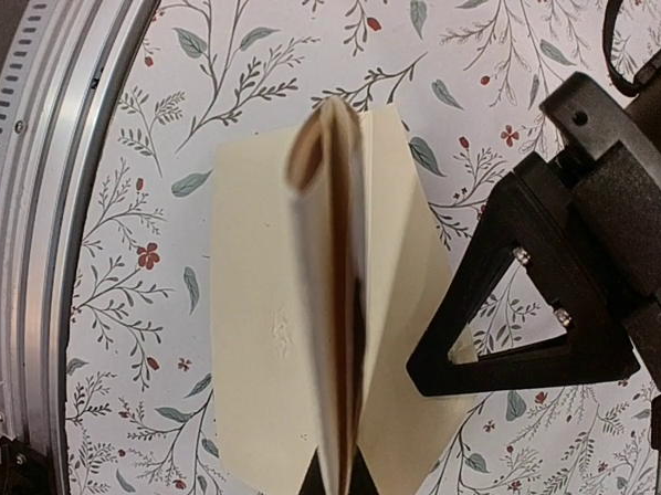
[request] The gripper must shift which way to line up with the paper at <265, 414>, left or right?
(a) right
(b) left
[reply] b
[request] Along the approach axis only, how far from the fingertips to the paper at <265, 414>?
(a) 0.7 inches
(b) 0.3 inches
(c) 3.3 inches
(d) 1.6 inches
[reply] c
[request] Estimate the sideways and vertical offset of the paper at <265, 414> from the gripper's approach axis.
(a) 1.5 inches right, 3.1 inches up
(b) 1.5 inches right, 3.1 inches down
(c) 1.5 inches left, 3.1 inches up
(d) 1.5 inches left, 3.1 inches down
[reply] d
